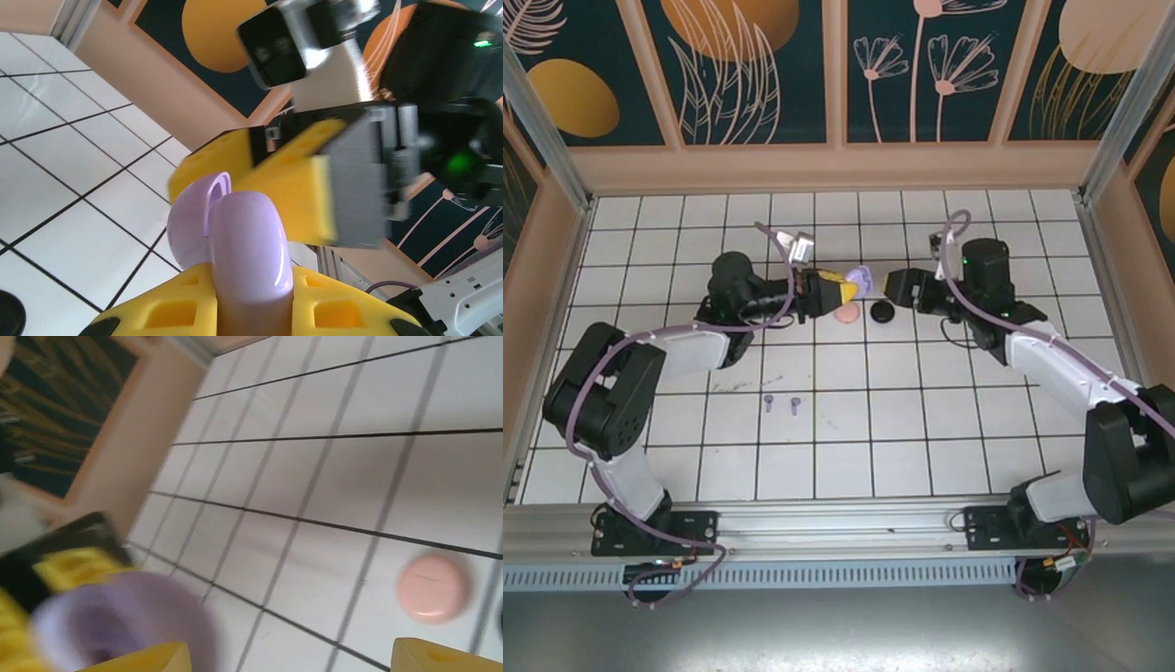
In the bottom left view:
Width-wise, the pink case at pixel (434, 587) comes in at 4.8 centimeters.
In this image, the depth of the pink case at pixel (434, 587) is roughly 25.5 centimeters.
